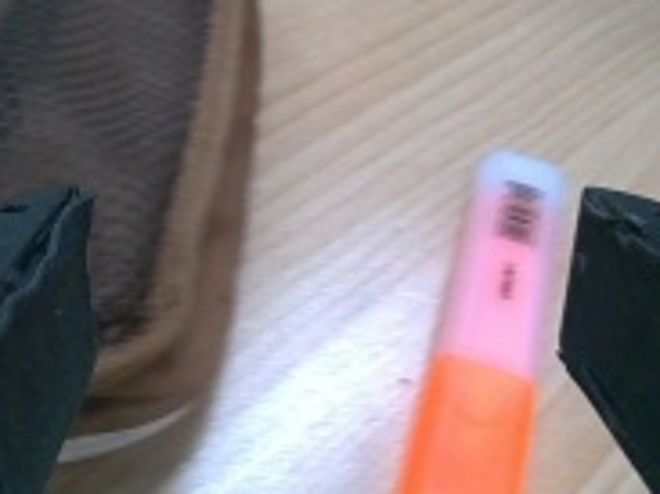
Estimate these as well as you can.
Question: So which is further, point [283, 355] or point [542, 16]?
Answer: point [542, 16]

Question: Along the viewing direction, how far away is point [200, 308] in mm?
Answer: about 178mm

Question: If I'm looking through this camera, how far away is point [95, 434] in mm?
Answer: about 155mm

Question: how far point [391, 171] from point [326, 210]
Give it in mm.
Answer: about 28mm

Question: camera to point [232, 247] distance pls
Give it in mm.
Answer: about 208mm

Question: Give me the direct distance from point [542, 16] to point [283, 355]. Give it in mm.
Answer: about 193mm

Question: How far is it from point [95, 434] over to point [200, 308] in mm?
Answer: about 38mm

